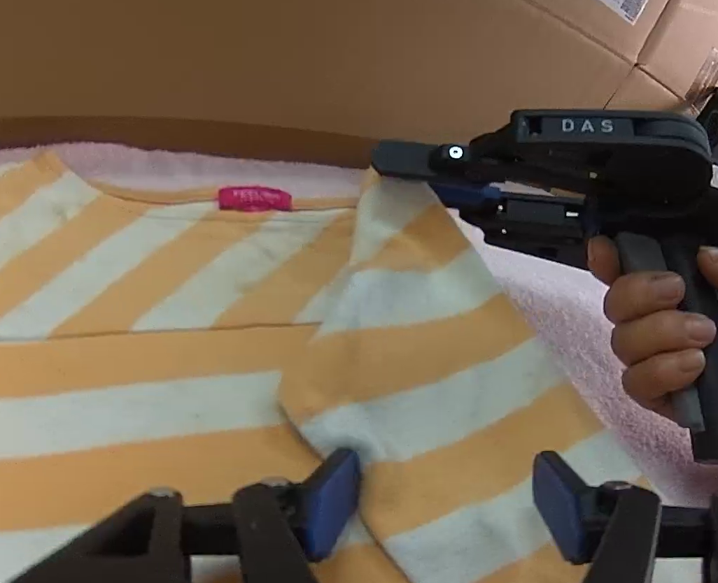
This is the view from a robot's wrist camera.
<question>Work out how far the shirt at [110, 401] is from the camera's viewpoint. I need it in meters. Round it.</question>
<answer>0.16 m from the camera.</answer>
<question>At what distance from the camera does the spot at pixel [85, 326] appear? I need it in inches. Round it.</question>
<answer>Estimated at 7 in.</answer>
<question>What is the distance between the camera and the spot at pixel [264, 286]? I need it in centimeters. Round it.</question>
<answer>It's roughly 23 cm from the lens.</answer>
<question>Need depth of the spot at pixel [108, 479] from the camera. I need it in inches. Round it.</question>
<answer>Approximately 5 in.</answer>
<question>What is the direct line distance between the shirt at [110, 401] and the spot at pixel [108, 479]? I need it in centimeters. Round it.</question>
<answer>The distance is about 3 cm.</answer>
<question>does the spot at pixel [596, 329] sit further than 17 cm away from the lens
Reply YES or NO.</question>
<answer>YES</answer>
